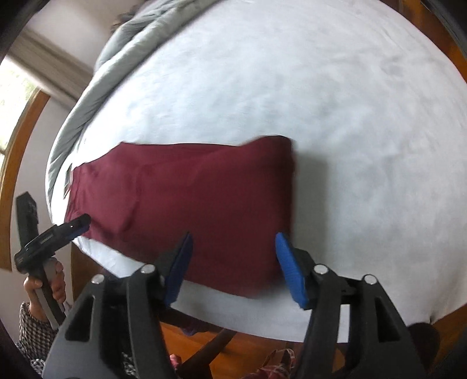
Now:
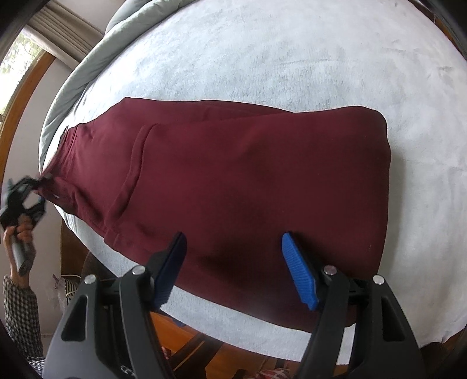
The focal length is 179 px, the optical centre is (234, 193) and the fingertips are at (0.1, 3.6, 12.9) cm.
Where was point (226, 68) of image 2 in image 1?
[193, 112]
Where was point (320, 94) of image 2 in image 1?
[256, 125]
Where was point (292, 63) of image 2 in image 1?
[239, 102]
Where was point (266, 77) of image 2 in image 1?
[220, 118]
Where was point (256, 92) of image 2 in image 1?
[213, 132]
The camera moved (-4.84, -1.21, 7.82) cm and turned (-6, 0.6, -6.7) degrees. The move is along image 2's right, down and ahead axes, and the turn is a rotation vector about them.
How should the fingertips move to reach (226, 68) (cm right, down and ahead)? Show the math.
Match in image 1: (193, 112)
Lens distortion: too large to triangulate
Estimated depth ≈ 20.9 cm
Right of the camera ≈ -1.2 cm
Down from the camera ≈ -17.8 cm
From the fingertips = (right, down, depth) - fingertips = (-1.2, -17.8, 20.9) - (0.1, 3.6, 12.9) = (-1.3, -21.4, 8.0) cm
Between the fingers? no
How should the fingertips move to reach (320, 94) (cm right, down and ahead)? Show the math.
Match in image 1: (256, 125)
Lens distortion: too large to triangulate
Estimated depth ≈ 15.1 cm
Right of the camera ≈ 9.0 cm
Down from the camera ≈ -10.4 cm
From the fingertips = (right, down, depth) - fingertips = (9.0, -10.4, 15.1) - (0.1, 3.6, 12.9) = (8.9, -14.0, 2.2) cm
Between the fingers? no
